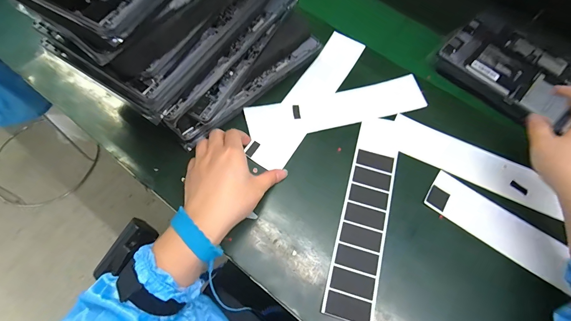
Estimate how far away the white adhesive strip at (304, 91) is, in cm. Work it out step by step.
Endpoints: (337, 32), (250, 159)
Actual size ≈ 22.9 cm
Size in the image = √((337 − 250)² + (159 − 32)²) = 154 px
Focal length ≈ 310 px
Depth = focal length × actual size / size in the image = 310 × 22.9 / 154 = 46.1 cm
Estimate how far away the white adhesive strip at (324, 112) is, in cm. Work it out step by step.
Endpoints: (247, 126), (420, 91)
Actual size ≈ 25.9 cm
Size in the image = √((420 − 247)² + (126 − 91)²) = 177 px
Depth = focal length × actual size / size in the image = 310 × 25.9 / 177 = 45.4 cm
